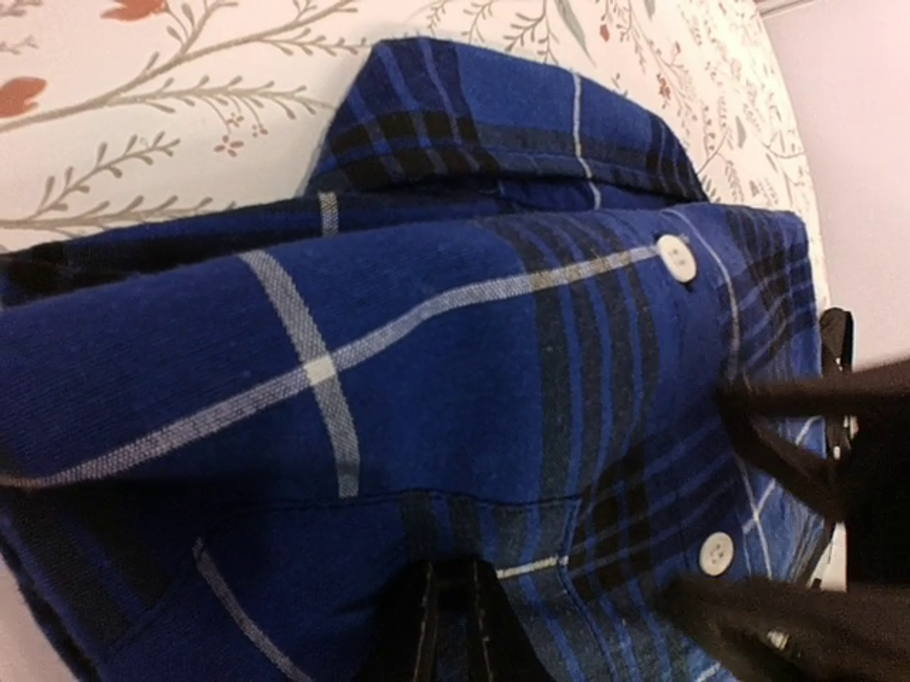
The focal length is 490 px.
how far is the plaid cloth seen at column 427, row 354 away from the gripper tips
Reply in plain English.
Around 5.5 centimeters to the plaid cloth seen at column 427, row 354.
